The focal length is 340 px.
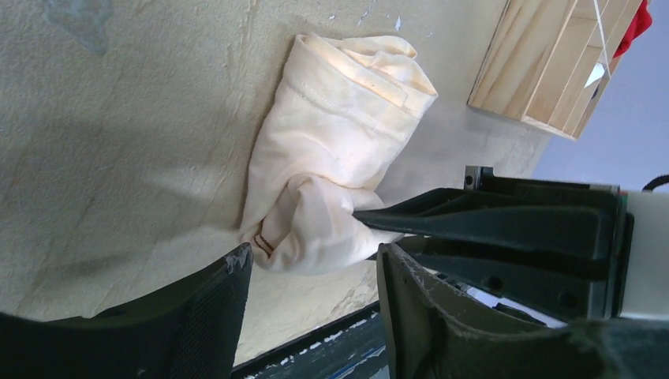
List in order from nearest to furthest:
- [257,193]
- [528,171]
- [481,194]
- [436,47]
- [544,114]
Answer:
[257,193], [481,194], [436,47], [544,114], [528,171]

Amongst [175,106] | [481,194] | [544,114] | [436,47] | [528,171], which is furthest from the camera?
[528,171]

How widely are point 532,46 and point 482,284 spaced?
0.21 m

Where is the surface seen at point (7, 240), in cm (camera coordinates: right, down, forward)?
(-10.2, 1.5, 10.3)

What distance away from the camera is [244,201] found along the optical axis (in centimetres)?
16.6

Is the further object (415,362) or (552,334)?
(415,362)

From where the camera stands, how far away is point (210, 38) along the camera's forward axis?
12.1 centimetres

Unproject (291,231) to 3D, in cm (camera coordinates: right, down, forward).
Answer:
(-2.3, 1.8, 16.0)

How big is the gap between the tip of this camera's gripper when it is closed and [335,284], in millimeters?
134

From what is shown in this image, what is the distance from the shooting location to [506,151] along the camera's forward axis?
0.48 meters

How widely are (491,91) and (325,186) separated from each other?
0.21 meters

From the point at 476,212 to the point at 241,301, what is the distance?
0.391 feet

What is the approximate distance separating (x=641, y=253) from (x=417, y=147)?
15.7cm

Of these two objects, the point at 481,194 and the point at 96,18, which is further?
the point at 481,194

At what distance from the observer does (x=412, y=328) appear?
97 millimetres

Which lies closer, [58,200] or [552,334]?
[552,334]

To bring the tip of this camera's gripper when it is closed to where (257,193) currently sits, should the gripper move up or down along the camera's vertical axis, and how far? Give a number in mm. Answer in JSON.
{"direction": "up", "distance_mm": 25}

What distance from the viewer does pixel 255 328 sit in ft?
0.71

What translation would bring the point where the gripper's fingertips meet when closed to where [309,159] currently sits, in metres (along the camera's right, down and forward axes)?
(-0.007, -0.041, 0.015)

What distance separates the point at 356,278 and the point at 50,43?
25.4cm

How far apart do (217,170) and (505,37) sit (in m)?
0.27

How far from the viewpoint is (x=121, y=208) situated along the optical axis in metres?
0.12

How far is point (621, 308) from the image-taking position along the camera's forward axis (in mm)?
153

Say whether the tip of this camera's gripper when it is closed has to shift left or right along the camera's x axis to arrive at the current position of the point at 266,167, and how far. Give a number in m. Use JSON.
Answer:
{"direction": "left", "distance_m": 0.026}

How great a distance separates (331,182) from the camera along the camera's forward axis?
0.574ft

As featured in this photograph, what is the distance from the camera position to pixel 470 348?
58 mm

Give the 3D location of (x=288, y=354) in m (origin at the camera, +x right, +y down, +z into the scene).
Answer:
(-0.040, 0.125, 0.262)
